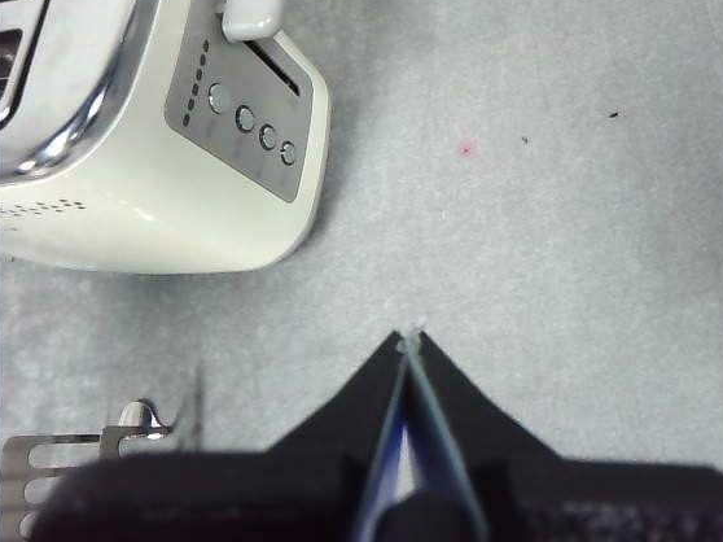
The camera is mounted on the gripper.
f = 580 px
Question: Follow the gripper's pointing line: does it get within 0.05 m of the lever at (253, 12)? Return a boolean.
Answer: false

Question: how far forward must the claw go to be level with the lever at (253, 12)
Answer: 0.167 m

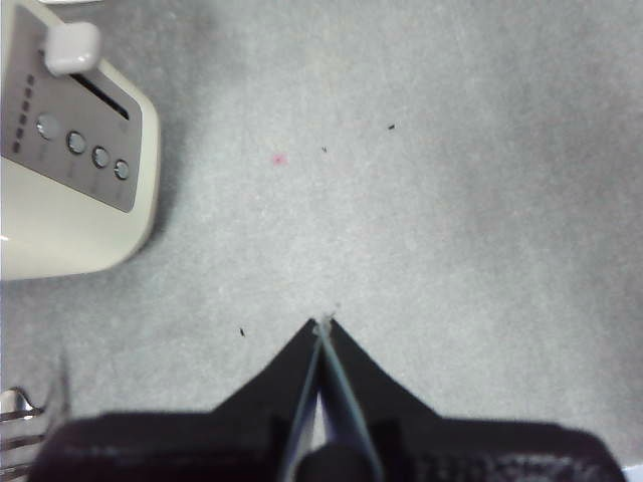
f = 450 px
Question: how far forward must the claw go to be level with the rack at (21, 412)
Answer: 0.148 m

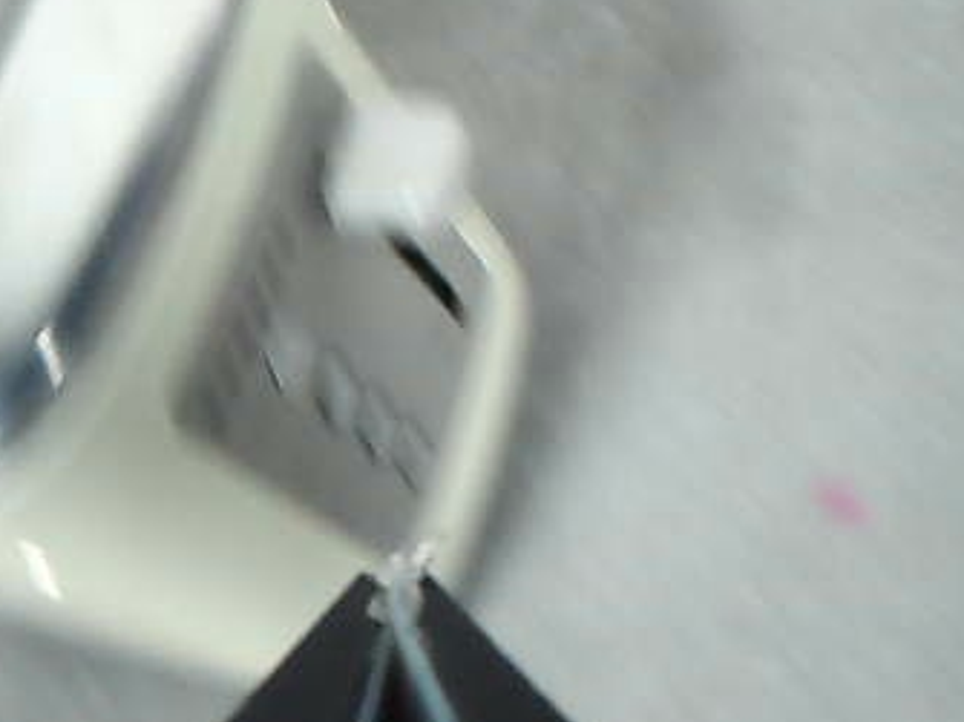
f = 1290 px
Question: how far forward must the claw go to be level with the button at (395, 165)
Answer: 0.136 m

